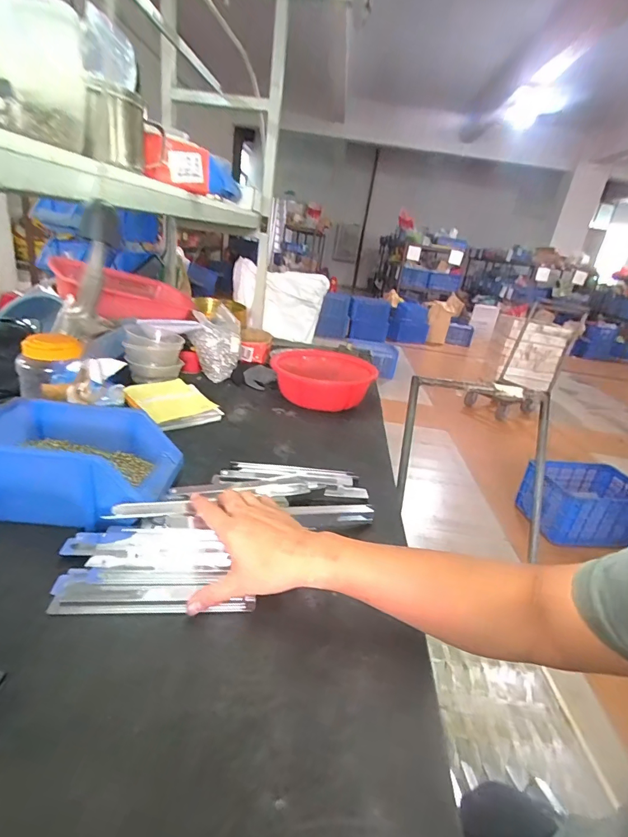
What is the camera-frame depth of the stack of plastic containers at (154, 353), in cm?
99.6
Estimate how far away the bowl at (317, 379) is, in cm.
105.8
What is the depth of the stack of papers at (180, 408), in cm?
88.9
